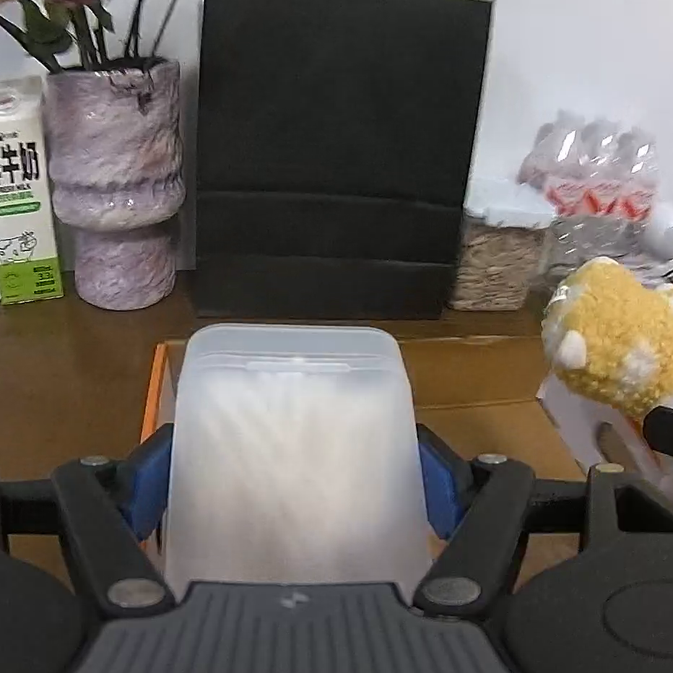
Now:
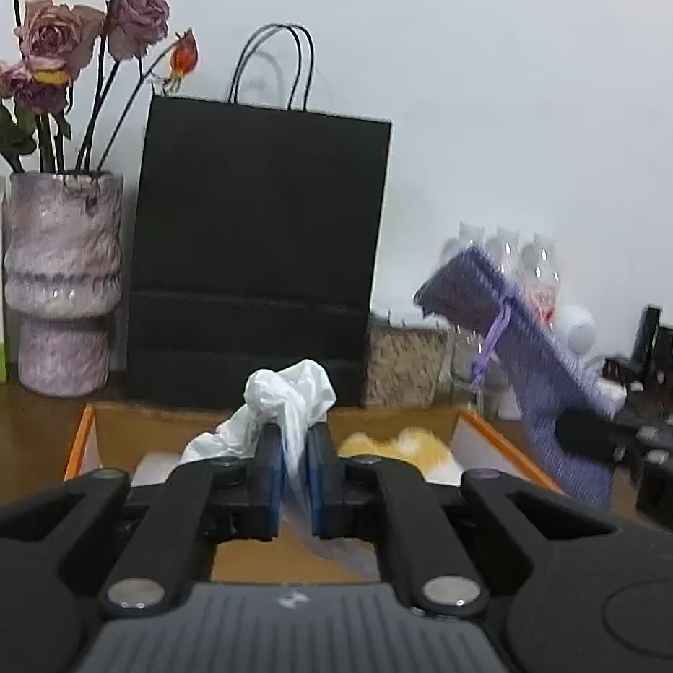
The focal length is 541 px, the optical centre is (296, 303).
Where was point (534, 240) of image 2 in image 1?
[632, 132]
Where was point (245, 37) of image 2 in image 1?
out of view
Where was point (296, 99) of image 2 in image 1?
out of view
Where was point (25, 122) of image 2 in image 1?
[57, 16]
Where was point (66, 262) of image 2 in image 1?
[120, 168]
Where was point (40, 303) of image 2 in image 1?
[94, 215]
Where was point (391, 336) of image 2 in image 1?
[486, 235]
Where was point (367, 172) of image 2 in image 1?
[465, 56]
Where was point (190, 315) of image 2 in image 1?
[265, 216]
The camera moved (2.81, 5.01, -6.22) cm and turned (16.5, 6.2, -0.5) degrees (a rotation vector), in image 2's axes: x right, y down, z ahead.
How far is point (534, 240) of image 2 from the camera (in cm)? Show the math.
In image 1: (632, 132)
Lens distortion: too large to triangulate
Depth by eye ≈ 71.3 cm
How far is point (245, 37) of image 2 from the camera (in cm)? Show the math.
In image 1: out of view, so can't triangulate
Depth by eye ≈ 59.9 cm
